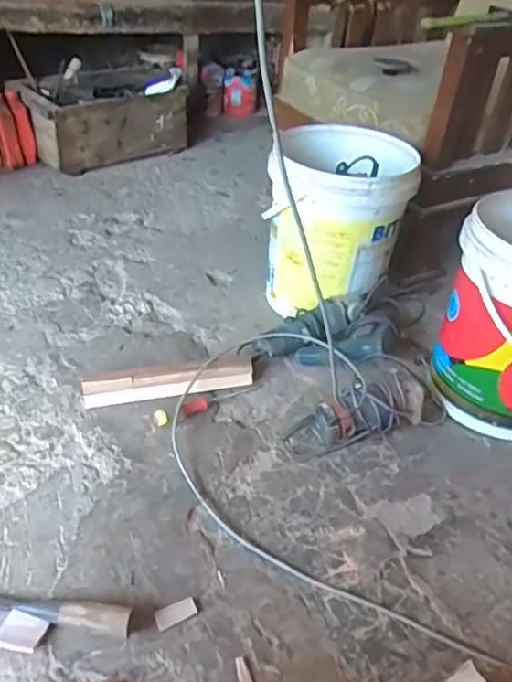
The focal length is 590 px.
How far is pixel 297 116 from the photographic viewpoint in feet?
5.18

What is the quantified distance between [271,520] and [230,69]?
83.21 inches

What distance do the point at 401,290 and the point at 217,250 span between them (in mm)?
503

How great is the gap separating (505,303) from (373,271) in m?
0.36

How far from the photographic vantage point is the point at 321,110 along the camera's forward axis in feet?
4.98

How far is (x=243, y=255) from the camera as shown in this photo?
63.50 inches

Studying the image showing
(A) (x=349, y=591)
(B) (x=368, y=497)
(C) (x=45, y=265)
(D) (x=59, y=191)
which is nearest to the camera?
(A) (x=349, y=591)

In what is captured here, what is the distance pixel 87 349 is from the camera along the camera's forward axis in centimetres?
124.4

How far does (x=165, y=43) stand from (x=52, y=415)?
1734 mm

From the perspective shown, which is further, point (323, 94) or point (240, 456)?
point (323, 94)

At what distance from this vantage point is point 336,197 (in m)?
1.16

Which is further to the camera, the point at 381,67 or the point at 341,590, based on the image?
the point at 381,67

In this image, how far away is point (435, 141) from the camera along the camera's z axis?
1.34 metres

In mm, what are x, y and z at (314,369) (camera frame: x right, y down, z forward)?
(121, 60, 1224)

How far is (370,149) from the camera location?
1277mm

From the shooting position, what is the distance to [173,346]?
127.2 centimetres

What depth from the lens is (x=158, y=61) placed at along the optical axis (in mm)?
2381

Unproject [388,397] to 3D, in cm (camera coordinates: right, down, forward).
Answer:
(23.4, 10.0, 105.6)

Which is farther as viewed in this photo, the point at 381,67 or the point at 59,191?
the point at 59,191

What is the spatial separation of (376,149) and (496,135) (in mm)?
417

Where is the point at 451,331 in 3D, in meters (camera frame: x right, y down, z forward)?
(0.357, -0.017, 1.100)

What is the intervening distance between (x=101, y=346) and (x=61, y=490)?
1.295 feet

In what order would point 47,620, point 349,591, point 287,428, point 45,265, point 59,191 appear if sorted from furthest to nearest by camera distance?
point 59,191 → point 45,265 → point 287,428 → point 349,591 → point 47,620
